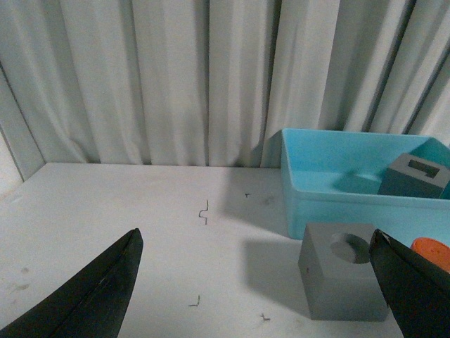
How far forward until the jaws are level with the recessed cube at (341, 301)? (Unit: inches) Answer in a sentence. The gripper's remaining advance to be level with the recessed cube at (341, 301) is 5 inches.
Lateral offset, tool tip to the recessed cube at (341, 301)? (Unit: inches) Answer in a sentence. In the left-right direction, the recessed cube at (341, 301) is displaced from the claw by 5 inches to the right.
In the eye-in-hand camera, how far vertically is the recessed cube at (341, 301) from the gripper's approach line? (Unit: inches) Answer in a sentence. In the wrist camera image, the vertical offset of the recessed cube at (341, 301) from the gripper's pointing line is 9 inches down.
